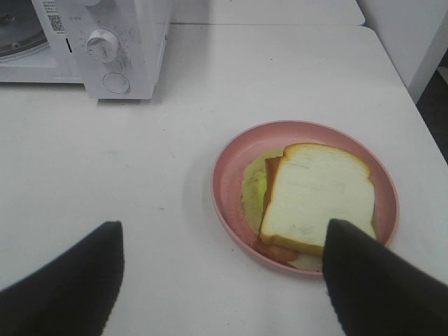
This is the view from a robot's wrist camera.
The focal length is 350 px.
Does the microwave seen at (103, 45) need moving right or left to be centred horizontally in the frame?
right
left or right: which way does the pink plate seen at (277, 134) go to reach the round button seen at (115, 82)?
left
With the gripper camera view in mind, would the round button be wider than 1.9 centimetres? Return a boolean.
true
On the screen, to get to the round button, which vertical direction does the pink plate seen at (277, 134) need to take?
up
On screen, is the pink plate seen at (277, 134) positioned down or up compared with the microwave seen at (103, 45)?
down
